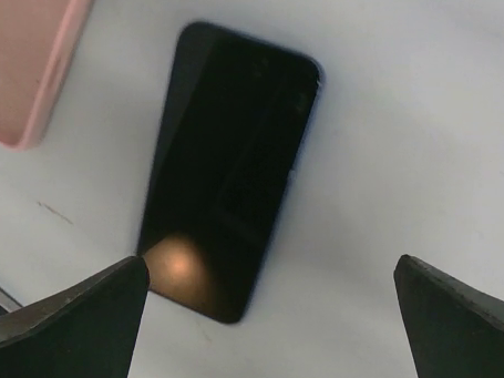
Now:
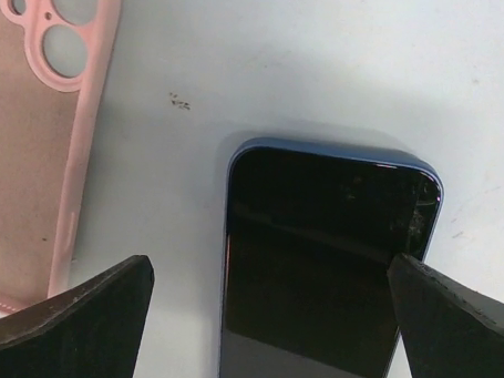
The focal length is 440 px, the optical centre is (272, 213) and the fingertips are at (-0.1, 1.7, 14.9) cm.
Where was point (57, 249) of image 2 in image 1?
[42, 86]
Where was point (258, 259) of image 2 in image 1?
[186, 118]
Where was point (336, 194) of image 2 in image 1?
[249, 70]
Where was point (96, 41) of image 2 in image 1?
out of view
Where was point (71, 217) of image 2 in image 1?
[60, 65]
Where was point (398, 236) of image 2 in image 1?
[287, 113]
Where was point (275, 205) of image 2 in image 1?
[205, 71]
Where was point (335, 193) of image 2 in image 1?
[248, 69]
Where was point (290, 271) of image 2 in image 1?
[208, 132]
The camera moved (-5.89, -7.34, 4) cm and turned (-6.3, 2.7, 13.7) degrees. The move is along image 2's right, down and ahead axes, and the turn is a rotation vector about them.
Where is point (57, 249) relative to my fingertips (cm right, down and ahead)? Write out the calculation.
Same point in image 1: (42, 86)
Lens distortion: small
With the camera's turn undone = (42, 86) rotated by (6.3, -2.7, -13.7) degrees = (-24, 93)
Shift in y = 93 − 249 = -156 px
Pixels from centre = 93 − 213 = -120 px
Depth = (focal length × move down − pixels from centre × move ahead) ÷ shift = (440 × (-7.34) − (-120) × 4) ÷ (-156) = (-3229.6 − (-480)) ÷ (-156) = -2749.6 ÷ (-156) = 17.6 cm
Right of the camera = (x − centre x) × depth ÷ focal length = (57 − 272) × 17.6 ÷ 440 = -8.6 cm
Down from the camera = (y − centre y) × depth ÷ focal length = (249 − 213) × 17.6 ÷ 440 = 1.4 cm
Offset = (right, down, depth) − fingertips = (-8.6, 1.4, 17.6) − (-0.1, 1.7, 14.9) = (-8.5, -0.3, 2.7) cm
If I closed now, would that point be between the fingertips? no
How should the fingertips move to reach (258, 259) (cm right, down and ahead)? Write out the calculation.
Same point in image 1: (186, 118)
Lens distortion: small
With the camera's turn undone = (186, 118) rotated by (6.3, -2.7, -13.7) degrees = (135, 92)
Shift in y = 92 − 259 = -167 px
Pixels from centre = 92 − 213 = -121 px
Depth = (focal length × move down − pixels from centre × move ahead) ÷ shift = (440 × (-7.34) − (-121) × 4) ÷ (-167) = (-3229.6 − (-484)) ÷ (-167) = -2745.6 ÷ (-167) = 16.4 cm
Right of the camera = (x − centre x) × depth ÷ focal length = (258 − 272) × 16.4 ÷ 440 = -0.5 cm
Down from the camera = (y − centre y) × depth ÷ focal length = (259 − 213) × 16.4 ÷ 440 = 1.7 cm
Offset = (right, down, depth) − fingertips = (-0.5, 1.7, 16.4) − (-0.1, 1.7, 14.9) = (-0.4, 0.0, 1.5) cm
If I closed now, would that point be between the fingertips? maybe
